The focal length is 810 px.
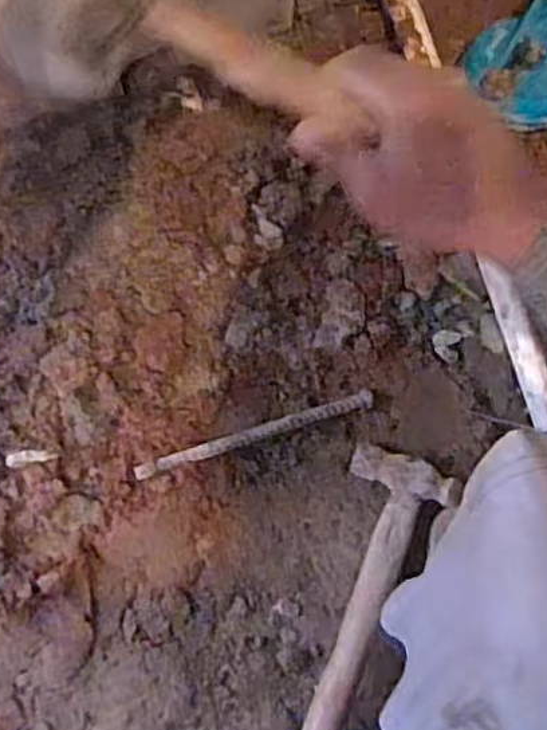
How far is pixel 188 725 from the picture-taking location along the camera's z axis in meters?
0.699

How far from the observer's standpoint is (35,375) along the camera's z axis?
2.255 feet

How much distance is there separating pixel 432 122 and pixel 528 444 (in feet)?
0.552

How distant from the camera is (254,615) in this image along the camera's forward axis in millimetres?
721

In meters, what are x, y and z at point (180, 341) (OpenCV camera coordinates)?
(-0.080, -0.020, 0.709)

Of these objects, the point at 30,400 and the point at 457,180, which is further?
the point at 30,400

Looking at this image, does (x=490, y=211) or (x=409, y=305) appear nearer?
(x=490, y=211)

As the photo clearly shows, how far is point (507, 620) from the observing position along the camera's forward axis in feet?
1.073

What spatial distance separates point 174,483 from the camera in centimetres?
68.9

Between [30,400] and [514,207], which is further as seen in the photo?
[30,400]

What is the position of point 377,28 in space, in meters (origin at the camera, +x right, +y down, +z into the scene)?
(0.096, -0.308, 0.735)

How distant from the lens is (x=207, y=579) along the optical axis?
0.713 meters

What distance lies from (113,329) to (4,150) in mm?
198

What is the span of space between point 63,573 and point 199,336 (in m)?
0.229

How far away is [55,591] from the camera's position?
683 mm

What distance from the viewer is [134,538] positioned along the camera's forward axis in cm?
69.4

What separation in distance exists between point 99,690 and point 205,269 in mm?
370

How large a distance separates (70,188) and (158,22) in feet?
1.120

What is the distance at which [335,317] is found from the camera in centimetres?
73.6

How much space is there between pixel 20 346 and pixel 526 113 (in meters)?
0.476

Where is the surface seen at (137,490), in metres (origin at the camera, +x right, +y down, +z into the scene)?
(-0.113, 0.105, 0.684)
